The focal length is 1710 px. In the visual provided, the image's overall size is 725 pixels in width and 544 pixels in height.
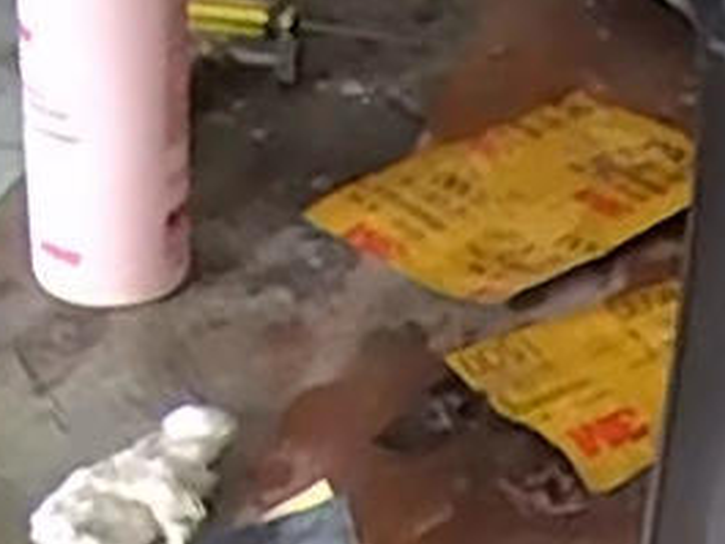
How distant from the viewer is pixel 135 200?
80.6 centimetres

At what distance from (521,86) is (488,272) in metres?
0.228

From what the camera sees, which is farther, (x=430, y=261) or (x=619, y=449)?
(x=430, y=261)

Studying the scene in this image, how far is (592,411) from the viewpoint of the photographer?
75.5cm

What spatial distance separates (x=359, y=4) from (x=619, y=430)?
50.0 cm

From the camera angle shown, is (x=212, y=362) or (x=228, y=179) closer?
(x=212, y=362)

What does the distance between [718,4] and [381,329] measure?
36.5cm

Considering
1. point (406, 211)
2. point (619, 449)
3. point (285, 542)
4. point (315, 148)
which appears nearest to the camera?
point (285, 542)

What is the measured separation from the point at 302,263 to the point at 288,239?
2.7cm

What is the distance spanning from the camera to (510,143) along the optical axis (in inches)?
38.45

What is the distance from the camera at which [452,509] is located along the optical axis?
0.705 metres

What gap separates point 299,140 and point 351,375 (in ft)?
0.821

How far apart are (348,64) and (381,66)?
20 mm

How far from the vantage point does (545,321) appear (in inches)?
32.37

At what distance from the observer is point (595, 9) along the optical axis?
1.127m

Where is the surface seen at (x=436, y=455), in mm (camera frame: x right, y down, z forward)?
(31, 78, 730)

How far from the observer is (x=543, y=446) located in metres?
0.737

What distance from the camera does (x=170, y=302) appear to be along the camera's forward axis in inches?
32.36

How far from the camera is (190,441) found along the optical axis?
70.5 centimetres

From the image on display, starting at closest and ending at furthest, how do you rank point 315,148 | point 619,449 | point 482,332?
point 619,449 → point 482,332 → point 315,148

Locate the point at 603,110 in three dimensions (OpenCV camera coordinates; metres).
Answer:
(0.141, -0.095, 1.018)

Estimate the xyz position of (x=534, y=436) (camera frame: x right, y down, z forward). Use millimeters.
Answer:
(74, 71, 744)

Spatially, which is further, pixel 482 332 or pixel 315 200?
pixel 315 200
